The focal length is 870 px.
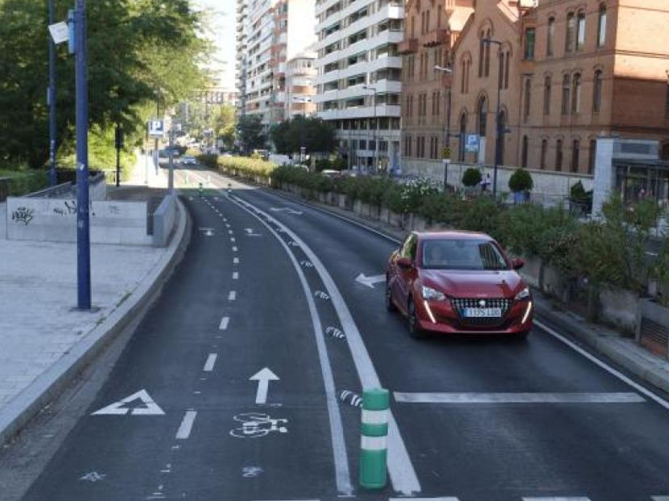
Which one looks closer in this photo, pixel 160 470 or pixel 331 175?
pixel 160 470

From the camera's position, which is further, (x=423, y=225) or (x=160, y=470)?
(x=423, y=225)

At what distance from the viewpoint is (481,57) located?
7595cm

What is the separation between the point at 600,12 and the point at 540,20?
8525 mm

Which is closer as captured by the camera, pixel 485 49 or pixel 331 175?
pixel 331 175

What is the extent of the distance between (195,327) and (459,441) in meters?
6.85

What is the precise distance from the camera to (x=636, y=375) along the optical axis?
11469 millimetres

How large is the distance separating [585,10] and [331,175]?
814 inches

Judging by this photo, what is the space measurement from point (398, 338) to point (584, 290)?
3.59 metres

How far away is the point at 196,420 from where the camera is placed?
9.25 metres

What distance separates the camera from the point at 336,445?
840 cm

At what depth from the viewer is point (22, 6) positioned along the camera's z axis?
126 ft

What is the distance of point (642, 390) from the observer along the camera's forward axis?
10.7 meters

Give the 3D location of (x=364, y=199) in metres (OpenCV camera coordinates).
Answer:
(1.43, -2.42, 41.31)

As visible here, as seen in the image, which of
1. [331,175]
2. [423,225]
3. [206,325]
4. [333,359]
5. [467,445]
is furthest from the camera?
[331,175]

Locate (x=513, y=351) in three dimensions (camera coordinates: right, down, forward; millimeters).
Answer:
(2663, 1501, 12813)

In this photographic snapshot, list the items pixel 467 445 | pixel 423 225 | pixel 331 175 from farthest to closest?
pixel 331 175 > pixel 423 225 > pixel 467 445

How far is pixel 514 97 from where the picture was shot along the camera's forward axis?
6840 centimetres

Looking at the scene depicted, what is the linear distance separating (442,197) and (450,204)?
1.60m

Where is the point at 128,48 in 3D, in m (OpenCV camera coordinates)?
(-9.52, -9.36, 40.76)

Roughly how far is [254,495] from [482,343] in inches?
272

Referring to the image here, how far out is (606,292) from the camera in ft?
45.9

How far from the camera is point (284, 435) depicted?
8719mm
